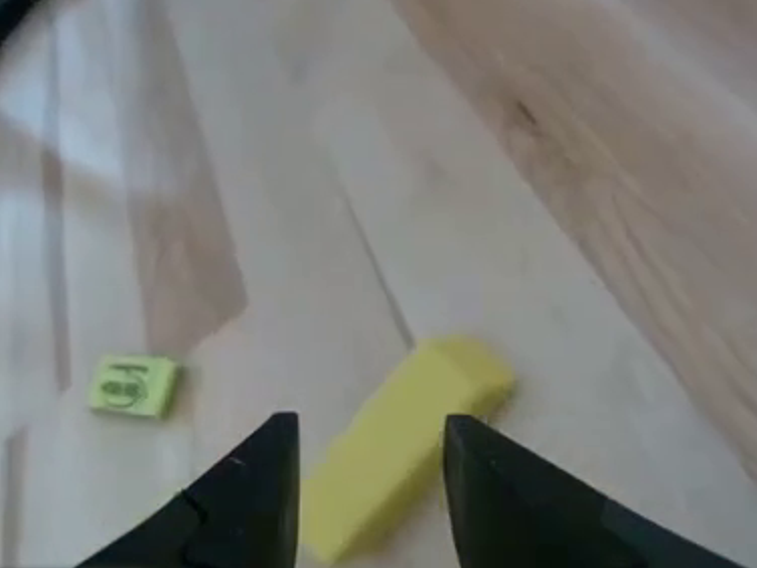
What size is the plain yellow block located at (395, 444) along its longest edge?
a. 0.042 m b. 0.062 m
b. 0.062 m
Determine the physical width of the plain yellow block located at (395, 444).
0.022 m
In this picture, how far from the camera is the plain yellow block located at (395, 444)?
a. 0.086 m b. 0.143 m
b. 0.143 m
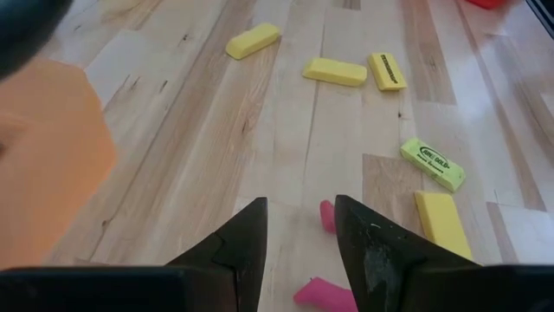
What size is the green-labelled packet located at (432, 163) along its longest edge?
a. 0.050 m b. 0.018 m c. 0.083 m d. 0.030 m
a. 0.050 m
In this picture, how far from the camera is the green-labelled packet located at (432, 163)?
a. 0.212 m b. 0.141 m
a. 0.212 m
